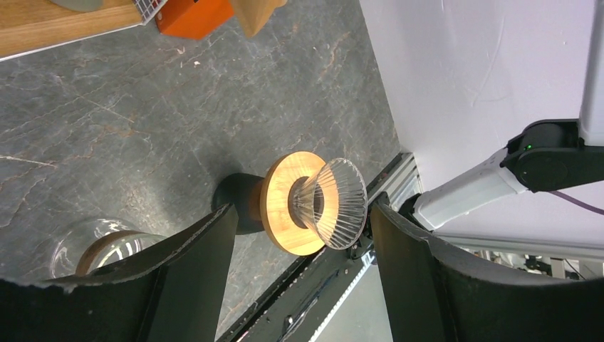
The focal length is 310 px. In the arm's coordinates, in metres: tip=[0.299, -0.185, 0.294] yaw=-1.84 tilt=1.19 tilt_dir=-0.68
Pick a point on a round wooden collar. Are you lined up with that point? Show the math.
Round wooden collar: pixel (300, 164)
Where the gripper would land if it went straight down: (127, 212)
Error right in the picture ≈ 0.140 m
Error up in the picture ≈ 0.056 m
Picture right, in the arm's axes = (cos(yaw), sin(yaw)) = (cos(-1.84), sin(-1.84)) = (-0.266, -0.964)
Picture up, in the arm's axes = (-sin(yaw), cos(yaw)) = (0.964, -0.266)
Move = error right * picture right + error up * picture up = 0.140 * (-0.266, -0.964) + 0.056 * (0.964, -0.266) = (0.017, -0.150) m
Goal = tip + move = (0.299, -0.185) + (0.017, -0.150) = (0.316, -0.335) m
Distance to move = sqrt(0.017^2 + (-0.150)^2) = 0.151 m
Lined up (within 0.02 m)? 0.151 >= 0.02, so no
